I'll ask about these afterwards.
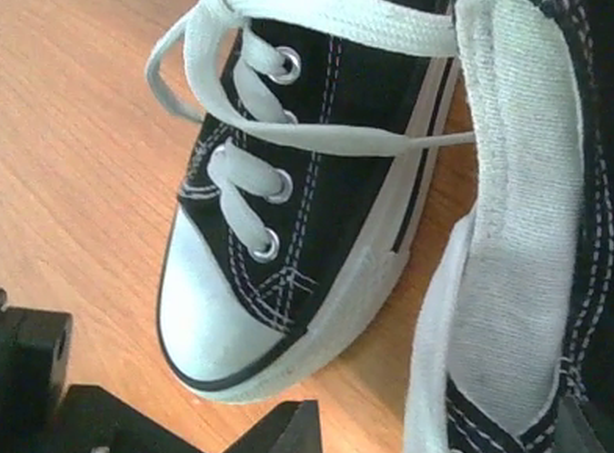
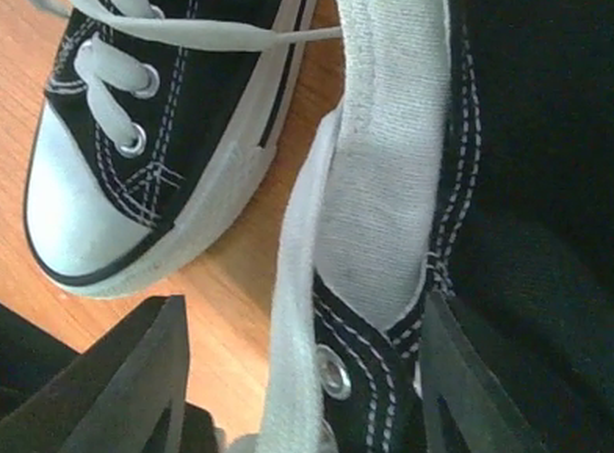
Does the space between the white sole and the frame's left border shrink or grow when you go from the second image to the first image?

grow

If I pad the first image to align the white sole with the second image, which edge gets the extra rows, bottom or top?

bottom

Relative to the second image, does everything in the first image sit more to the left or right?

right

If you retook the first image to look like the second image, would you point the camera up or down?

down

